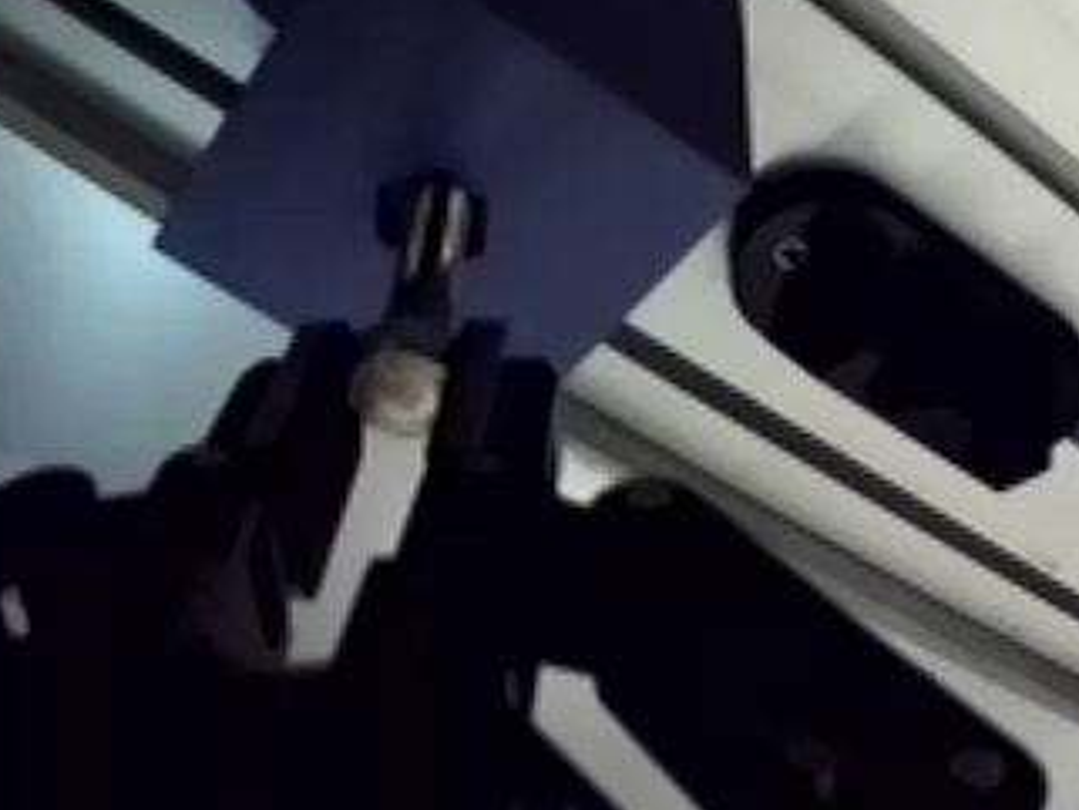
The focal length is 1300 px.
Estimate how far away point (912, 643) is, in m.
0.360
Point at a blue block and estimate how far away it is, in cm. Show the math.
Pixel: (512, 42)
Opposite edges: (294, 18), (676, 256)
Size in pixels = sqrt((676 - 294)^2 + (256 - 18)^2) = 450 px
Real size ≈ 7.2 cm
Distance from the camera = focal length * real size / size in pixels = 1300 * 7.2 / 450 = 20.8 cm
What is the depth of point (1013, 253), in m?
0.293
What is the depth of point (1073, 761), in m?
0.396
